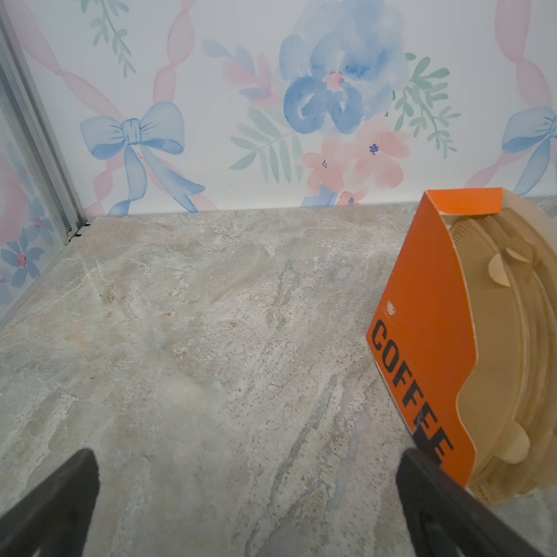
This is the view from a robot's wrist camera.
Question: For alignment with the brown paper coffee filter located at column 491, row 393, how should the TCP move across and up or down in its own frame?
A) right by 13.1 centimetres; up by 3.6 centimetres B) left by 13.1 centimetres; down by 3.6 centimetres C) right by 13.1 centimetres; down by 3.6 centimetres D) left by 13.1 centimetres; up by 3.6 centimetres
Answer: C

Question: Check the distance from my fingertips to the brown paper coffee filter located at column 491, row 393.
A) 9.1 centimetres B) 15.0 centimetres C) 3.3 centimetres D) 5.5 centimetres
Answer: B

